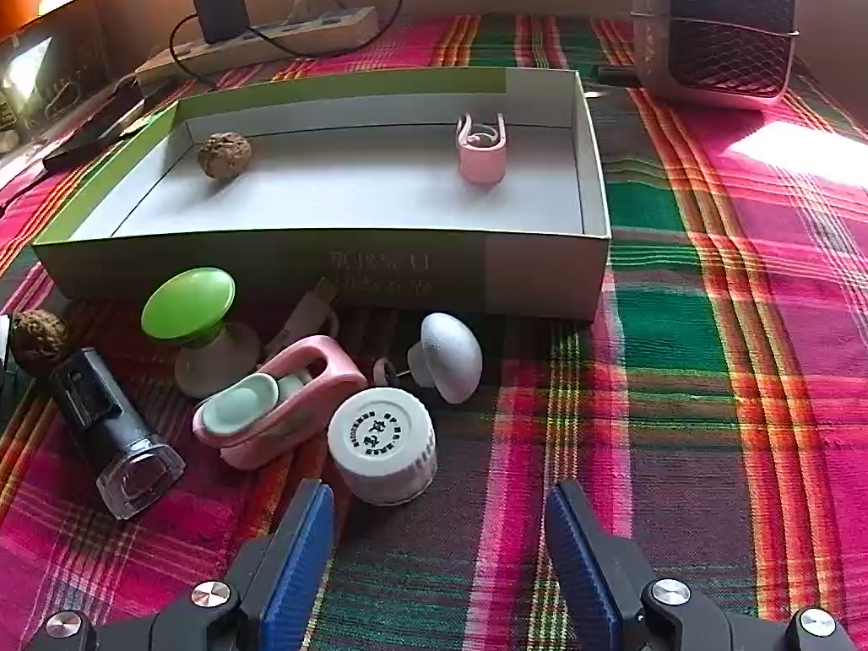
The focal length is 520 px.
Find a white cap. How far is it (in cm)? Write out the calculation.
Location: (382, 442)
Edges: (368, 390), (399, 505)
Apparent size = sqrt((399 - 368)**2 + (505 - 390)**2) = 119 px
Actual size ~ 3.1 cm
Depth = focal length * actual size / apparent size = 520 * 3.1 / 119 = 13.5 cm
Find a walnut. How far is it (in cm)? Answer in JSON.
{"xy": [224, 155], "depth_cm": 23.9}
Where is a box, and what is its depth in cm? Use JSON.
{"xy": [304, 265], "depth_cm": 16.9}
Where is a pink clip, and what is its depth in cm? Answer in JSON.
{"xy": [481, 151], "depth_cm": 21.5}
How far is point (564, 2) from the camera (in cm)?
43.9
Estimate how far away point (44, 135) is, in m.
0.43
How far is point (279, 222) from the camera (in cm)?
22.3
